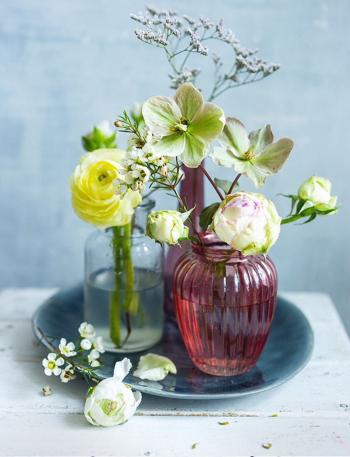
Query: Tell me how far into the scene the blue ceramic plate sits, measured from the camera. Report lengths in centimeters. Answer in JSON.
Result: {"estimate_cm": 57.3}
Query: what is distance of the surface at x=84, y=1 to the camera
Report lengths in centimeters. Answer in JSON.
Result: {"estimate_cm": 73.4}
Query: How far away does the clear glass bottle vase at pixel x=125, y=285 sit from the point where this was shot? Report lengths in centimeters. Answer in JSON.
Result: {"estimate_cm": 55.1}
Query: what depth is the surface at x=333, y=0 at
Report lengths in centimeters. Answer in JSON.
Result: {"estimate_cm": 71.7}
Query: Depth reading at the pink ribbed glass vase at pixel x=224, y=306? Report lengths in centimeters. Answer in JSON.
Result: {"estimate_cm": 48.0}
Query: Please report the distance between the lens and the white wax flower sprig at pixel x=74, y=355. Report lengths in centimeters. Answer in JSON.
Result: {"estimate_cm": 50.0}
